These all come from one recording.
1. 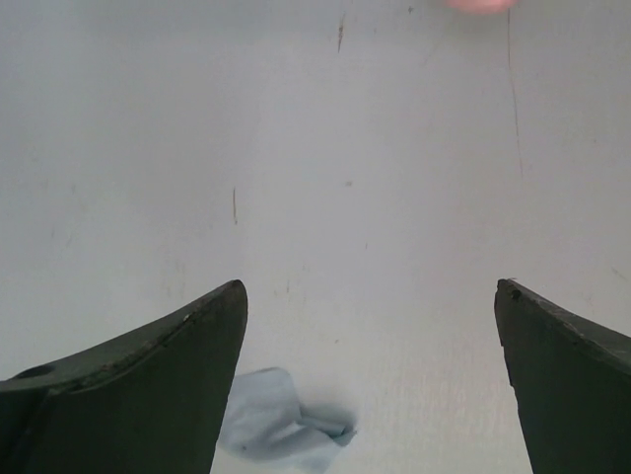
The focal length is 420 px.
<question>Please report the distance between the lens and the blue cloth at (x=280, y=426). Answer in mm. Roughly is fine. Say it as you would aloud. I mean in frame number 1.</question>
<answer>three hundred twenty-six millimetres</answer>
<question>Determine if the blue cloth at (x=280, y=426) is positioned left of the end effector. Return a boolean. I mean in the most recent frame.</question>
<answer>true</answer>
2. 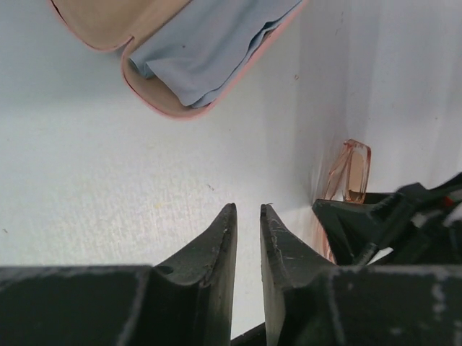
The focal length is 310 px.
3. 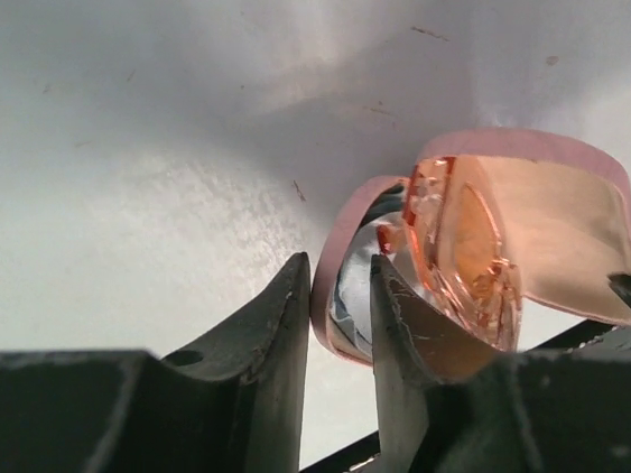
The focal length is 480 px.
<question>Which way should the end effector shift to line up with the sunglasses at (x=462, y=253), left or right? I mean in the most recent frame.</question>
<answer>right</answer>
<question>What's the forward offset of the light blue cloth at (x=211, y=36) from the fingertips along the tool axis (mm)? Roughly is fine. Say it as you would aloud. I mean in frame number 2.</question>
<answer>one hundred five millimetres</answer>
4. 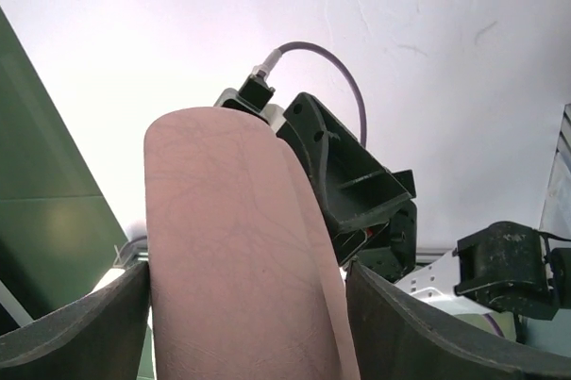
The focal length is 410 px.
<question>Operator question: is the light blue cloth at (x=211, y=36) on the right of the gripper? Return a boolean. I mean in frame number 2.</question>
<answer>false</answer>
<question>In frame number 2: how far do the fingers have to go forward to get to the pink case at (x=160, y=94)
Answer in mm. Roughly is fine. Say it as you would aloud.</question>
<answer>seventy-one millimetres</answer>
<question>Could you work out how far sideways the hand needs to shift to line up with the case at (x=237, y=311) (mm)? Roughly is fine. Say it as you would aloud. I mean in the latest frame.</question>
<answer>four millimetres to the left</answer>
